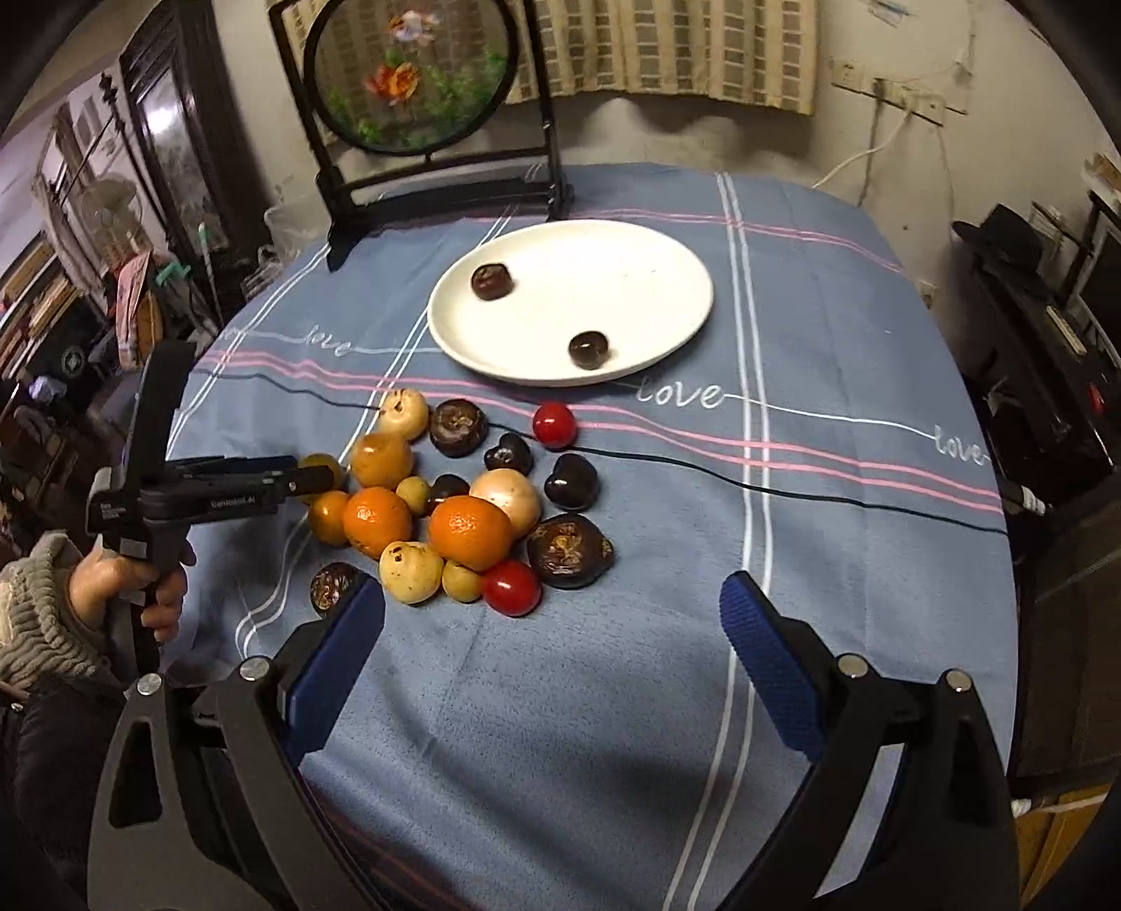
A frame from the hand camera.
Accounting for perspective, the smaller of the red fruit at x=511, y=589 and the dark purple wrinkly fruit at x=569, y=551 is the red fruit.
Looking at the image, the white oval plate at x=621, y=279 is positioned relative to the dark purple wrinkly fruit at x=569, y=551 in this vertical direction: up.
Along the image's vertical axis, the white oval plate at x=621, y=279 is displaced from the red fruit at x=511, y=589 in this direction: up.
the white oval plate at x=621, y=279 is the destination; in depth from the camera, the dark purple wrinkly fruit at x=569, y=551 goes farther
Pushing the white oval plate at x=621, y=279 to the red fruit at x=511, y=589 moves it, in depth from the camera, closer
